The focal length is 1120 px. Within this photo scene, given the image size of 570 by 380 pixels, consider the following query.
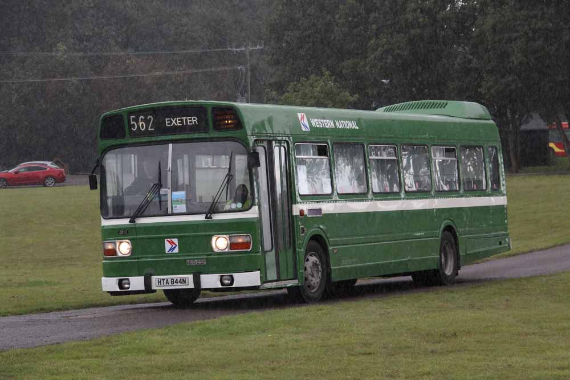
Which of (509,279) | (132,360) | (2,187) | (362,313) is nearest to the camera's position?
(132,360)

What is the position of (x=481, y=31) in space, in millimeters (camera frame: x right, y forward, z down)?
(12121, 69375, -9781)

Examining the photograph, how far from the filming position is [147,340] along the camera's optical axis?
1190cm

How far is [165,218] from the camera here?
1600 cm

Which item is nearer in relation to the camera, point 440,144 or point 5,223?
point 440,144

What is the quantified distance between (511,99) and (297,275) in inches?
2225

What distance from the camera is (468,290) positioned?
18.5 metres

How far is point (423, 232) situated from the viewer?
802 inches

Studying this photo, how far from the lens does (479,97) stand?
74875 millimetres

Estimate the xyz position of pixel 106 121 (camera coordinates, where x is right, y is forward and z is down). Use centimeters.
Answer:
(-268, 1683, -103)

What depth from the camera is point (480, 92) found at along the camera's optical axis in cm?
7381

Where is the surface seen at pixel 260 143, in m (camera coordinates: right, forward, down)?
(-0.36, 16.12, -0.66)

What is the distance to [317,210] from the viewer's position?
17.2 meters

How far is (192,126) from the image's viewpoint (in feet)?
52.7

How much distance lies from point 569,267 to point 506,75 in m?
46.8

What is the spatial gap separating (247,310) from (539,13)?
53.9 m

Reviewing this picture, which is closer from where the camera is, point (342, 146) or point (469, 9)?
point (342, 146)

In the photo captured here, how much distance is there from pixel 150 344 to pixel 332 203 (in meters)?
6.59

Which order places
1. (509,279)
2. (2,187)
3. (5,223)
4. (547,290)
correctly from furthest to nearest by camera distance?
(2,187)
(5,223)
(509,279)
(547,290)

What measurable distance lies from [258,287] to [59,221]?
2827cm

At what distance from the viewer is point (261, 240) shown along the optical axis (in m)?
15.9

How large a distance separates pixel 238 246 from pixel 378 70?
59717 mm
